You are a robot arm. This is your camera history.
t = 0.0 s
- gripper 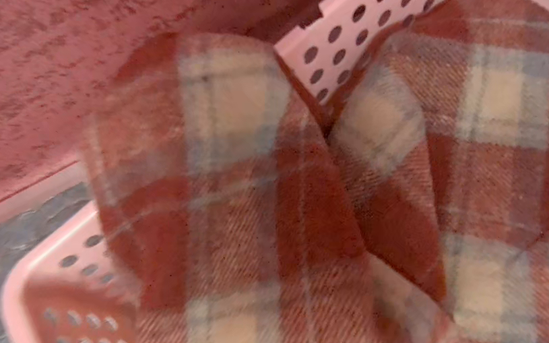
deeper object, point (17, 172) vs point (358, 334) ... point (17, 172)
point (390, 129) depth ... 21.0 centimetres
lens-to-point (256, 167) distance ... 17.5 centimetres
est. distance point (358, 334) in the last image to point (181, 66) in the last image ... 11.0 centimetres
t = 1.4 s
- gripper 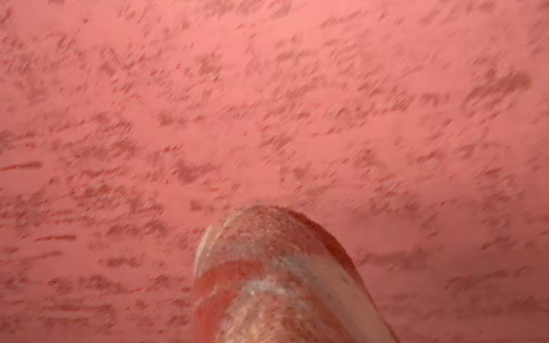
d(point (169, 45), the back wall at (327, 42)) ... 13.7 centimetres
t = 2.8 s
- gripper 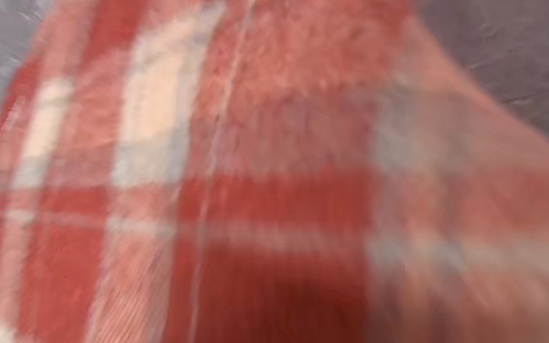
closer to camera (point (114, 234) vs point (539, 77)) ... point (114, 234)
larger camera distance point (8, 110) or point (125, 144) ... point (8, 110)
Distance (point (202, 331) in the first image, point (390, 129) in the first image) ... 11.7 centimetres
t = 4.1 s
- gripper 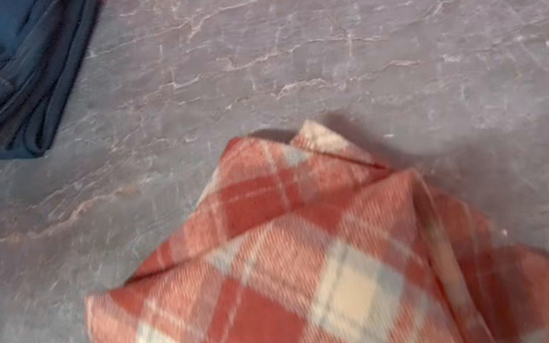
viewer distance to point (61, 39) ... 50.5 centimetres
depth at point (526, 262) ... 24.5 centimetres
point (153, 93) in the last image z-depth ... 45.0 centimetres
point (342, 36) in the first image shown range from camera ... 22.8 centimetres
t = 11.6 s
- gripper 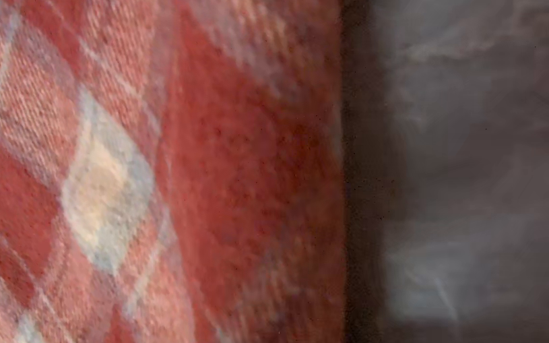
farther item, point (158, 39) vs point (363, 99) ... point (158, 39)
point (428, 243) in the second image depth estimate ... 42.1 centimetres
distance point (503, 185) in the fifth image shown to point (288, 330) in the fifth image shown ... 4.3 centimetres
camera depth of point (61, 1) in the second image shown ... 41.5 centimetres
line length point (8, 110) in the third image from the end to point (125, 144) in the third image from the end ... 9.7 centimetres
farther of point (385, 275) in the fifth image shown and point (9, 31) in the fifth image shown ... point (9, 31) in the fifth image shown
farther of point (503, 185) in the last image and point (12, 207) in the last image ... point (12, 207) in the last image
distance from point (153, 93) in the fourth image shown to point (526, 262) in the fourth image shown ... 34.6 centimetres
